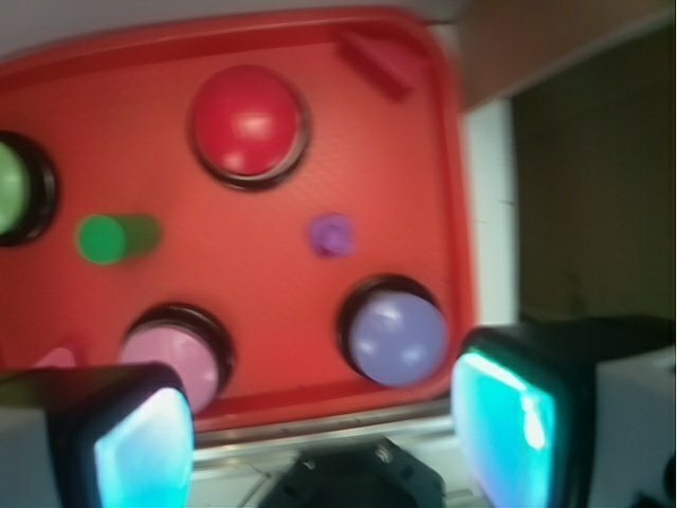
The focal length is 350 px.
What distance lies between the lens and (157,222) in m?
0.258

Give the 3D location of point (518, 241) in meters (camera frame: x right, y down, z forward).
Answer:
(0.168, -0.015, 0.291)

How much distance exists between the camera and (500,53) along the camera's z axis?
0.718 feet

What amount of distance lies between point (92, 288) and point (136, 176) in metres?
0.094

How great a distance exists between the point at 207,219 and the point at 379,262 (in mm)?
138

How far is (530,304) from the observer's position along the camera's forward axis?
296 mm

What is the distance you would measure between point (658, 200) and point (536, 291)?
0.120 metres

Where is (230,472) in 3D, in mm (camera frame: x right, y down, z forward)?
(-75, 176, 278)

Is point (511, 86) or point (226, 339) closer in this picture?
point (511, 86)

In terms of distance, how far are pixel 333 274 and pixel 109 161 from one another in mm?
191

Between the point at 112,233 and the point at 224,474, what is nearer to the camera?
the point at 112,233

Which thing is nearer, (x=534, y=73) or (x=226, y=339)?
(x=534, y=73)

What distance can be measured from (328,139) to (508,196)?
157 millimetres

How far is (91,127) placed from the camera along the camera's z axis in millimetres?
251

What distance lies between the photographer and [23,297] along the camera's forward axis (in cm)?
26.0

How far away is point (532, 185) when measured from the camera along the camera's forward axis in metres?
0.283

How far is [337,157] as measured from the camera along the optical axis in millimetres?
268

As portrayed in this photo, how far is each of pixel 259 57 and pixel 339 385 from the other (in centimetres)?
26.4

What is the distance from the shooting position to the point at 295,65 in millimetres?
259

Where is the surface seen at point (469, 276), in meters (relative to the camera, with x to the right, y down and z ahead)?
(0.118, 0.014, 0.276)

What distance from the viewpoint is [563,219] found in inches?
10.78
